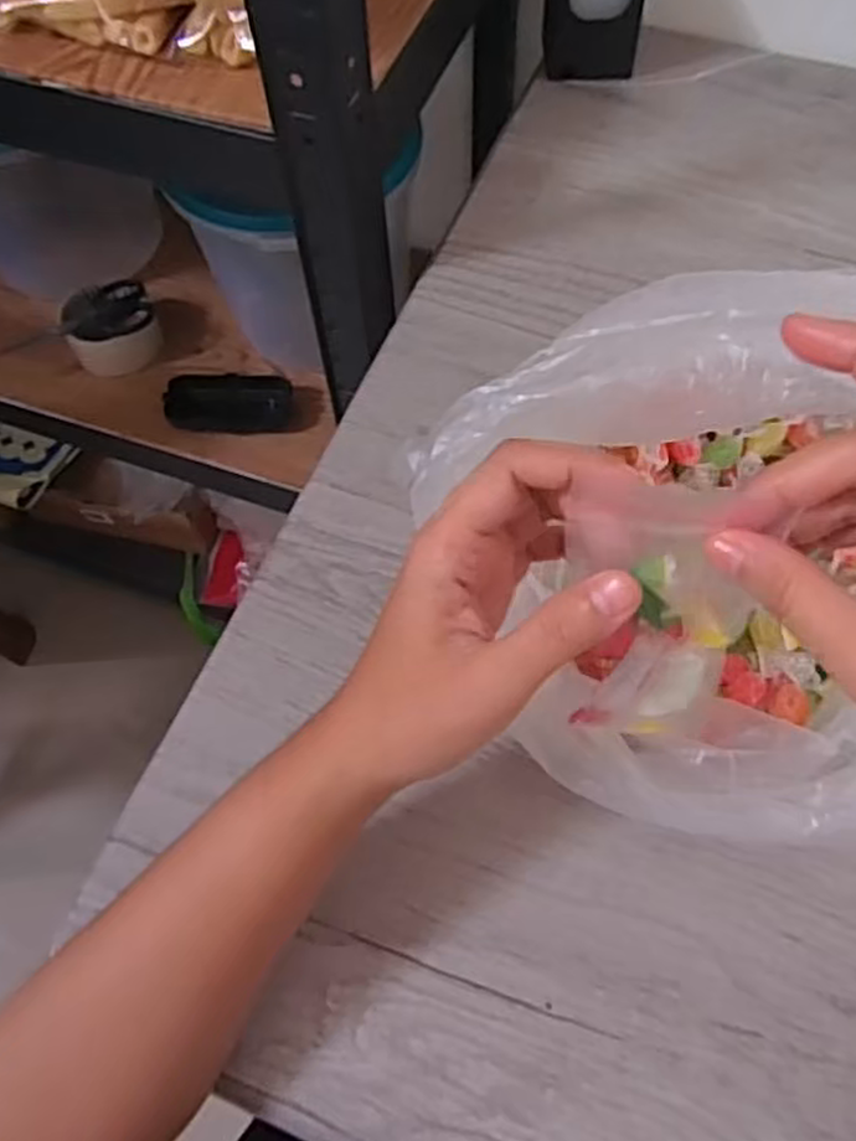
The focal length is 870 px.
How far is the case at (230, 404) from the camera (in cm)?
79.4
